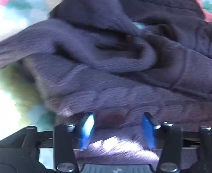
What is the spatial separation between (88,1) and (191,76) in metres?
0.182

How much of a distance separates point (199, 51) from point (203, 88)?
4.13 inches

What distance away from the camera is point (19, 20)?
0.967 ft

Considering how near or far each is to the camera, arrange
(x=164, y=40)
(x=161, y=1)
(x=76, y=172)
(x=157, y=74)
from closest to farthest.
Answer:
(x=76, y=172) < (x=157, y=74) < (x=164, y=40) < (x=161, y=1)

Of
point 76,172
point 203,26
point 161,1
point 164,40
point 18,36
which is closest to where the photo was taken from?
point 76,172

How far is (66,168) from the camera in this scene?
6.4cm

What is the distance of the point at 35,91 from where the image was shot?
220 millimetres

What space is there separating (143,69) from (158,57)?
0.128 feet

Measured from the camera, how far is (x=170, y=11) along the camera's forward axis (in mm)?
358

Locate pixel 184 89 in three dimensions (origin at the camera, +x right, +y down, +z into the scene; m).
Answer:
(0.108, 0.004, 0.225)

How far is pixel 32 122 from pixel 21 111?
0.022 m

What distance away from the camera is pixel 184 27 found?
309mm

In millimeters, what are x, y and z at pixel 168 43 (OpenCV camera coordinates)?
(98, -68, 258)

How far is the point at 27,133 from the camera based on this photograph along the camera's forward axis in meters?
0.088

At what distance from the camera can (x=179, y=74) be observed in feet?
0.733

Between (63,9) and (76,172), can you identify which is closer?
(76,172)

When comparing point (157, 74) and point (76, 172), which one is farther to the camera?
point (157, 74)

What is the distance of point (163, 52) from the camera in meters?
0.251

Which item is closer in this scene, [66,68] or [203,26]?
[66,68]

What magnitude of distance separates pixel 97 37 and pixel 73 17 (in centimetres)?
5.1

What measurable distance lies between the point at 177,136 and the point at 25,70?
0.680 feet

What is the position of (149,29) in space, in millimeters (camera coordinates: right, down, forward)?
(83, -111, 321)

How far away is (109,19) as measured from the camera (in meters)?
0.254
